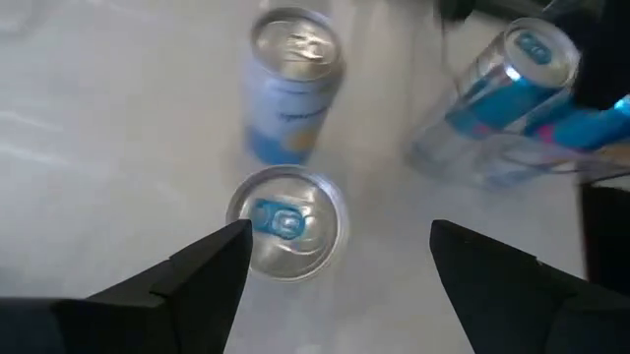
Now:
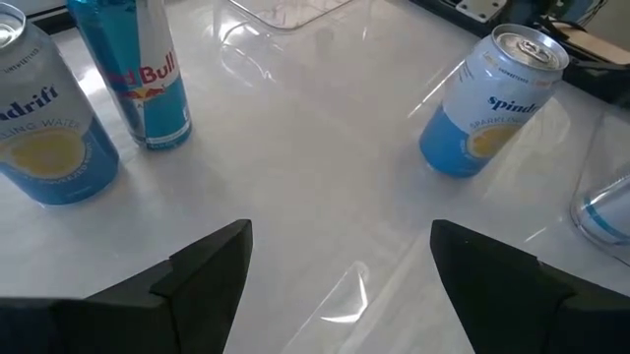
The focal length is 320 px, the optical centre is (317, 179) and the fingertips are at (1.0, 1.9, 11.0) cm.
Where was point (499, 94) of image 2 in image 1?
[286, 110]
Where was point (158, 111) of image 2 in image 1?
out of view
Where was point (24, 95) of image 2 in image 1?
out of view
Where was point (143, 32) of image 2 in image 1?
out of view
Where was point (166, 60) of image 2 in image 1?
out of view
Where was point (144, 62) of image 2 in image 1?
out of view
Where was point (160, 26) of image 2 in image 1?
out of view
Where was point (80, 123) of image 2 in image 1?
out of view
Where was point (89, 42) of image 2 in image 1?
out of view
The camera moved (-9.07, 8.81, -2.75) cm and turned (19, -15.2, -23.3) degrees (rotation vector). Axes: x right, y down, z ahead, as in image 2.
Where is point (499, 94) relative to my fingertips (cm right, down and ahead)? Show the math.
In image 1: (286, 110)
Lens distortion: small
Corrected for the turn = (286, 110) rotated by (-19, 15.2, 23.3) degrees = (378, 226)
Shift in y = 226 − 94 = 132 px
Pixels from centre = 226 − 179 = 47 px
Depth = (focal length × move down − pixels from centre × move ahead) / shift = (320 × 8.81 − 47 × (-2.75)) / 132 = (2819.2 − (-129.25)) / 132 = 2948.45 / 132 = 22.3 cm
Right of the camera ≈ 12.9 cm
Down from the camera ≈ -6.0 cm
Offset = (right, down, depth) − fingertips = (12.9, -6.0, 22.3) − (1.0, 1.9, 11.0) = (11.9, -7.9, 11.3) cm
Between the fingers? no
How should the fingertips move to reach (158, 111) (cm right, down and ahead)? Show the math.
In image 1: out of view, so can't triangulate
Depth by eye ≈ 24.1 cm
Right of the camera = (x − centre x) × depth / focal length = (158 − 317) × 24.1 / 320 = -12.0 cm
Down from the camera = (y − centre y) × depth / focal length = (111 − 179) × 24.1 / 320 = -5.1 cm
Offset = (right, down, depth) − fingertips = (-12.0, -5.1, 24.1) − (1.0, 1.9, 11.0) = (-13.0, -7.0, 13.1) cm
Between the fingers? no
